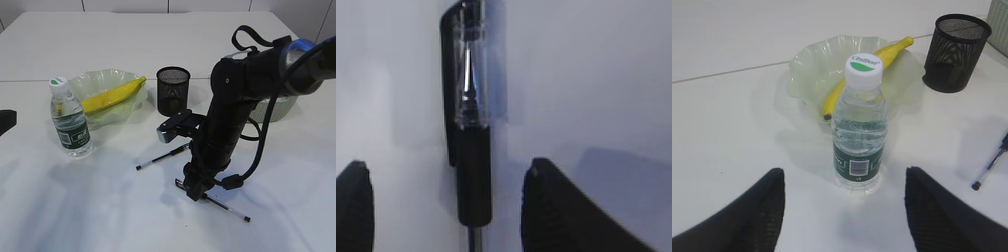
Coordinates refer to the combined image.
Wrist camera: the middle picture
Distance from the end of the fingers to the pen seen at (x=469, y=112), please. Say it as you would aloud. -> Two centimetres
